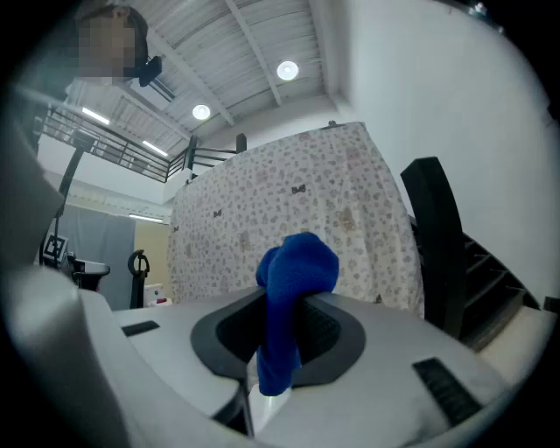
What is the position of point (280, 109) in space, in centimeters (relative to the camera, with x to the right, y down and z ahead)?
(-3.9, -311.7, 301.7)

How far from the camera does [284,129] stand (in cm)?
285.0

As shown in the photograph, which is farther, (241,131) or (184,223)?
(241,131)

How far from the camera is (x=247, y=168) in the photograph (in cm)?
87.6

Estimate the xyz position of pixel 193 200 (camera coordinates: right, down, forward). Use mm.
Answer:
(-760, -187, 1016)

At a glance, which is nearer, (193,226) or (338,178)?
(338,178)

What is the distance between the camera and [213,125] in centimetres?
335.1

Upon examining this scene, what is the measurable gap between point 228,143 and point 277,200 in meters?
3.625

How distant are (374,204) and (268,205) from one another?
597 mm

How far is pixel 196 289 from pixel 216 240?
477mm

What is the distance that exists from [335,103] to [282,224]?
3839 mm

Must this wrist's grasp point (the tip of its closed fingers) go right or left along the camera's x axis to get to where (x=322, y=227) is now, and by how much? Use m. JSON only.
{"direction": "right", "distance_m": 0.220}

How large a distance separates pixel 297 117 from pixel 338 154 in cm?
305.5

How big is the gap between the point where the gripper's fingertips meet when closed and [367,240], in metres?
0.669

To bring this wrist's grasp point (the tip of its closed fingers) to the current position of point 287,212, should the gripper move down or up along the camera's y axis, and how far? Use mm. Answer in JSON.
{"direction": "up", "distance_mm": 111}

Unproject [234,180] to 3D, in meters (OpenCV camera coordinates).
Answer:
(-0.341, -0.298, 0.893)

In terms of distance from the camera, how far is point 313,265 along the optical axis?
0.327ft

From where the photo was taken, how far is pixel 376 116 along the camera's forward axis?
65.14 inches

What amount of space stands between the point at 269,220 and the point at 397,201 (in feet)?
2.420

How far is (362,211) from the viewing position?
63.3 centimetres

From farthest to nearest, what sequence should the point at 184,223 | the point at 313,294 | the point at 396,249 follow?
the point at 184,223
the point at 396,249
the point at 313,294

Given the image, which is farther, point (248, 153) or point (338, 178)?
point (248, 153)

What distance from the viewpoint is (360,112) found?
211.8 cm

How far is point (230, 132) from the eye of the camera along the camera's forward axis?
11.042 feet

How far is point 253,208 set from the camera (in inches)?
31.96

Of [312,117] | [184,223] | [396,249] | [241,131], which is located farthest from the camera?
[241,131]

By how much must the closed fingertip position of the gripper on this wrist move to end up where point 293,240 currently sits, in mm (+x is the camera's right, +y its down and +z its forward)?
(17, -38, 1)
